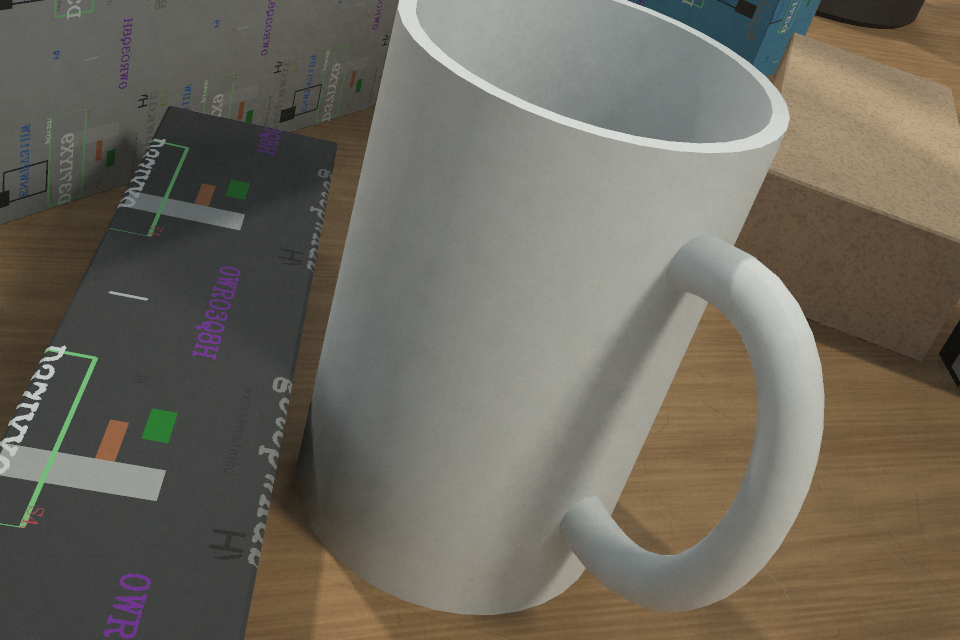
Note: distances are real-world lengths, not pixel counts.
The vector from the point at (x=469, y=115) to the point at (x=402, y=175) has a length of 19 mm.
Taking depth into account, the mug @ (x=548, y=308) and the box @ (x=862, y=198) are 191 mm apart.
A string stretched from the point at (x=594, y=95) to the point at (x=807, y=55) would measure 246 mm.
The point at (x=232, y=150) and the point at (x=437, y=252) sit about 117 mm from each other.
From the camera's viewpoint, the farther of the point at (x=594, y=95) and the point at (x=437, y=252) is the point at (x=594, y=95).
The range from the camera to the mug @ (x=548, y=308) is 178 mm.
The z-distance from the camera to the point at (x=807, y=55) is 439 mm.
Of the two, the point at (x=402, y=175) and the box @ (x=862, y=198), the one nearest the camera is the point at (x=402, y=175).
